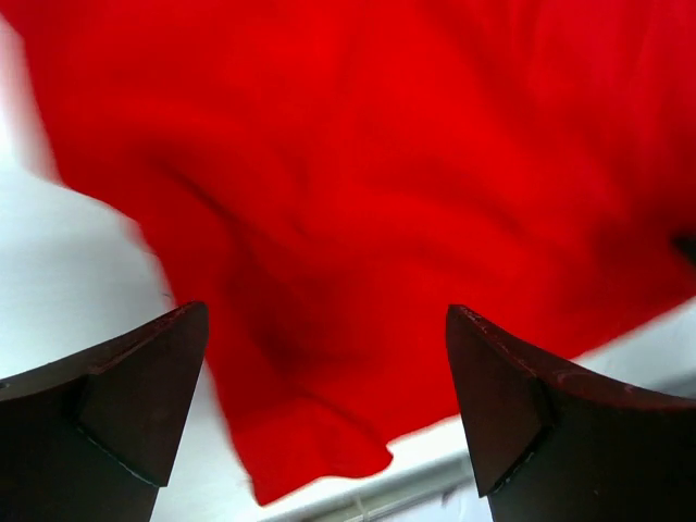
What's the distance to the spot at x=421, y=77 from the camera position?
193mm.
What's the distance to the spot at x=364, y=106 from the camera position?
191mm.
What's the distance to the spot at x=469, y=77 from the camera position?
200mm.
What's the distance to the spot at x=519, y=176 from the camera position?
236mm.
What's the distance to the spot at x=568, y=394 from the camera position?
71mm.
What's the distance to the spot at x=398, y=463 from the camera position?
301mm.
